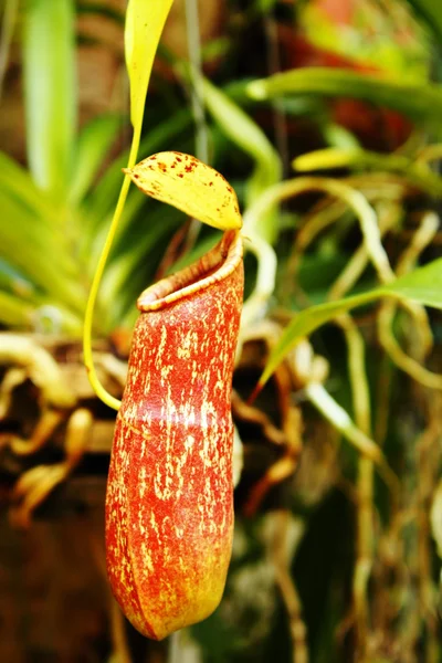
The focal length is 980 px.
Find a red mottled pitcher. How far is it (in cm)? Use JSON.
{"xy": [176, 446], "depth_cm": 30.2}
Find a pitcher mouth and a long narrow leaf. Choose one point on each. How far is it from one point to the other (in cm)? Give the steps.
Pitcher mouth: at (195, 274), depth ≈ 34.1 cm
Long narrow leaf: at (250, 146), depth ≈ 53.1 cm
Difference in the image plane ≈ 8.4 cm
Depth difference = 53.1 - 34.1 = 19.0 cm
Straight-line distance = √(difference in the image plane² + depth difference²) = √(8.4² + 19.0²) = 20.8 cm
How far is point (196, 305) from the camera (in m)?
0.31
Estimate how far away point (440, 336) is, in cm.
63.4
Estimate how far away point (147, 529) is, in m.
0.30
